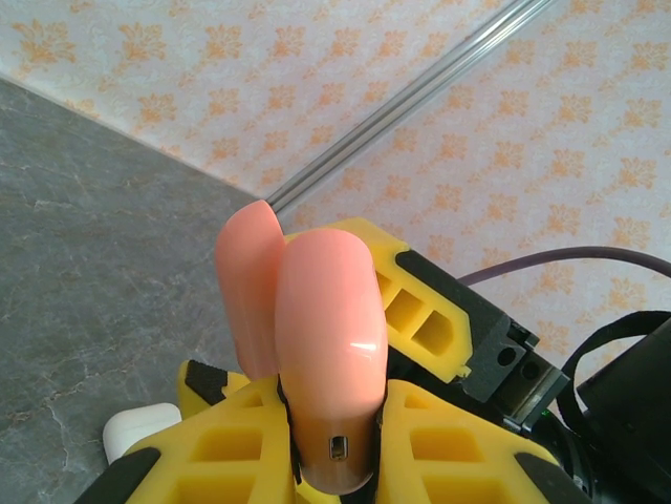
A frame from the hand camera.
Input: What distance separates point <118, 74> from the camera? I need it in meters. Just the number.
Output: 0.481
Input: In this picture, how far from the camera is the white case at pixel <136, 428>? I need it in meters. Just the number.
Output: 0.265
Input: Does the salmon-pink charging case at pixel <325, 347> lie farther from the camera than point <532, 249>? Reply YES or NO.
Output: NO.
Input: Not the pixel distance, the real one: how far is the white case at pixel <136, 428> from the salmon-pink charging case at pixel <325, 347>? I need it in meters. Just the number.
Output: 0.254
Input: Say which is nearer to the lens: point <197, 107> or point <236, 369>.
Output: point <236, 369>
